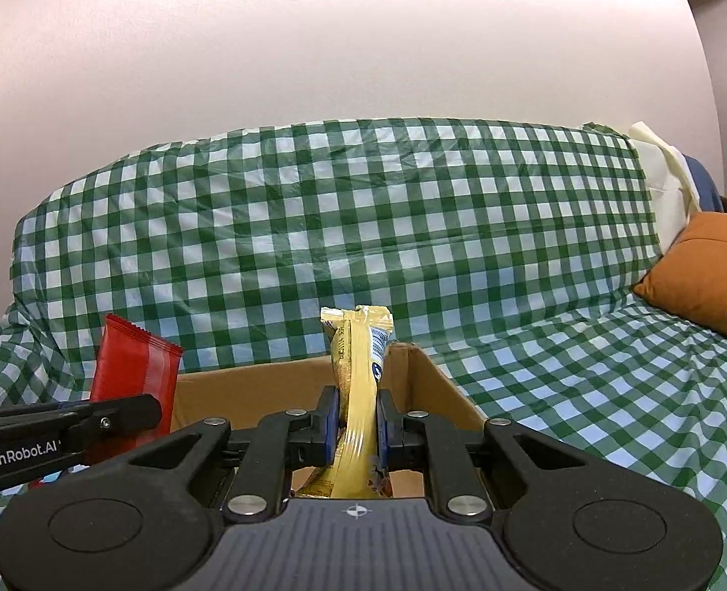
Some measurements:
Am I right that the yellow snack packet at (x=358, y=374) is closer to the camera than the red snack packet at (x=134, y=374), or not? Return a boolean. True
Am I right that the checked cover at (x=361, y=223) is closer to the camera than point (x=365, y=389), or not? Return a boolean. False
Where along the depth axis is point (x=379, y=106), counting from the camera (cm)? 75.8
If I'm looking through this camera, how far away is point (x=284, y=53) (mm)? 692
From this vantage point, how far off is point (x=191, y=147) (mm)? 578
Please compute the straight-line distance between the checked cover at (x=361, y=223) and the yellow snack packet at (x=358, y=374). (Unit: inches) 20.1
